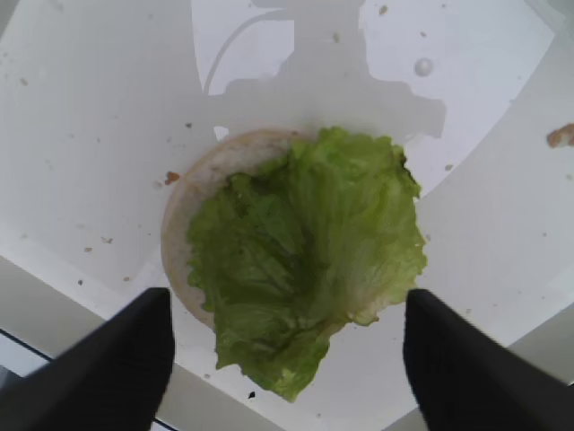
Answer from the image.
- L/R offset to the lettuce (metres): 0.006 to the right
